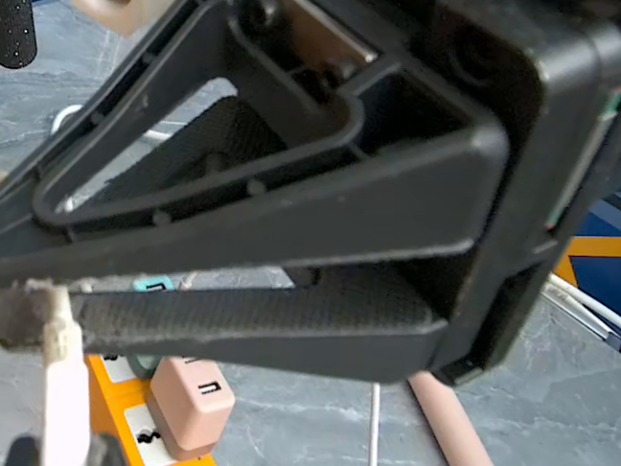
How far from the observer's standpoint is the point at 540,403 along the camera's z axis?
2.004ft

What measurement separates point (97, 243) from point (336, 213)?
0.04 m

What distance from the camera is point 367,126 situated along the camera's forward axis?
0.336 feet

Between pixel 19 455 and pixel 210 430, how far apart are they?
0.976 ft

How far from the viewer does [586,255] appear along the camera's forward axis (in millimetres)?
765

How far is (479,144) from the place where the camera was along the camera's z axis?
0.315 ft

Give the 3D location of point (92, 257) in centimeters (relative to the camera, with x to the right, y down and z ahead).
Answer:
(-3.3, 0.4, 9.7)

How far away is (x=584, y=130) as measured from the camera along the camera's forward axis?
108 mm

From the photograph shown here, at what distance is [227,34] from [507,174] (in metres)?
0.05

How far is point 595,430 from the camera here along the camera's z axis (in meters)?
0.62

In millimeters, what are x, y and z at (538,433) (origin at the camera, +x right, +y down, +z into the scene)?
(146, 127, 588)

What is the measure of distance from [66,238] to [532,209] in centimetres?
7.0

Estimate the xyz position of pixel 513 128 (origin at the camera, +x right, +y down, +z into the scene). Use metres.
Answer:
(0.025, -0.014, 0.100)

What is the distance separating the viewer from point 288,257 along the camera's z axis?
0.10m

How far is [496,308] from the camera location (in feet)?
0.50

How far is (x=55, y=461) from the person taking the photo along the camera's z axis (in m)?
0.09
